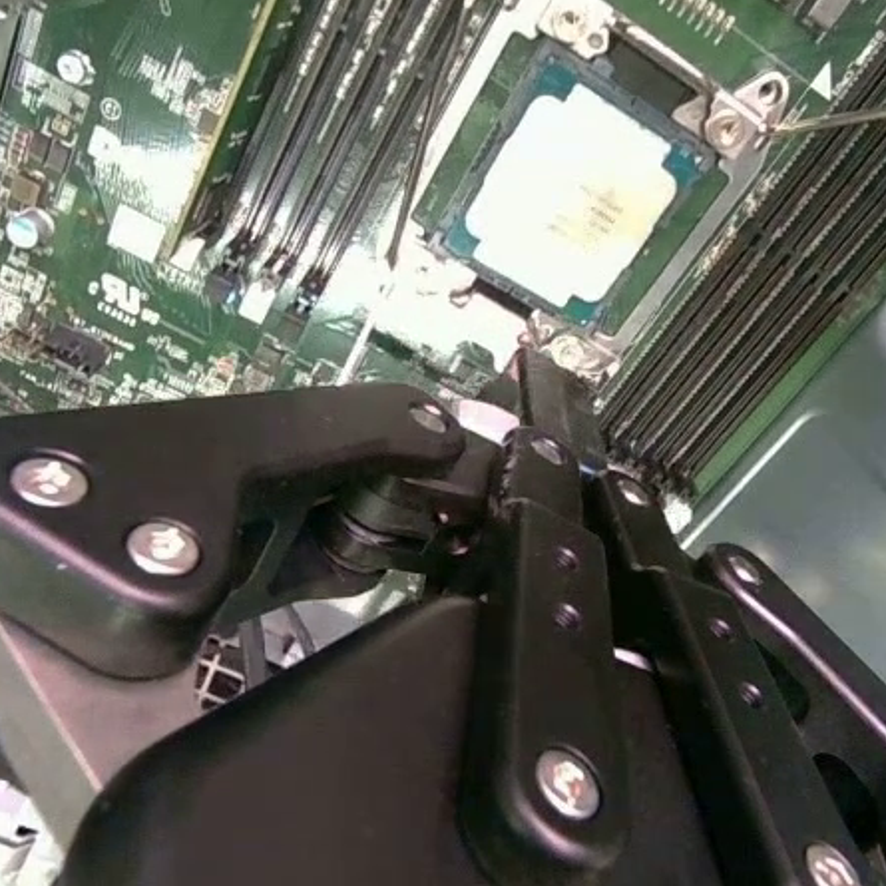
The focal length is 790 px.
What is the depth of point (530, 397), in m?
0.148
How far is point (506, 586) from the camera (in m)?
0.085
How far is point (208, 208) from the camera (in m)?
0.192
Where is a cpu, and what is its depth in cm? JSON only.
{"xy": [572, 188], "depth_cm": 19.8}
